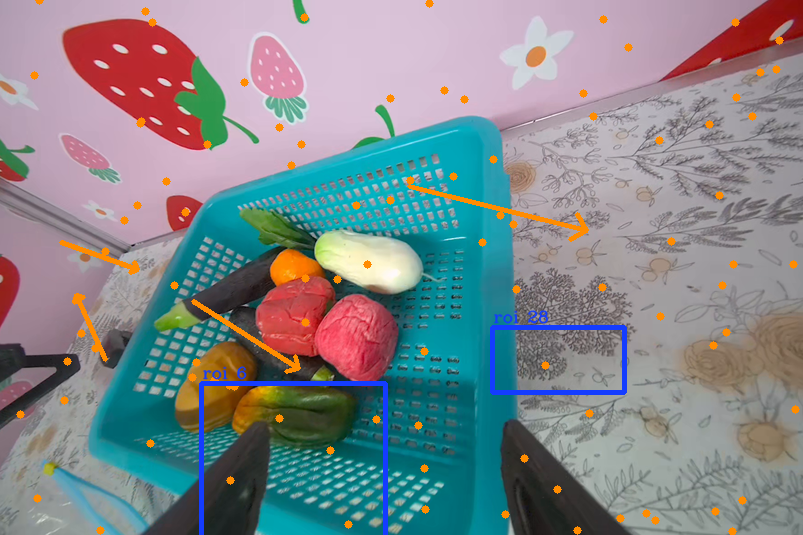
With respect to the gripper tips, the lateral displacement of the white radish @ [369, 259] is 1.2 centimetres to the left.
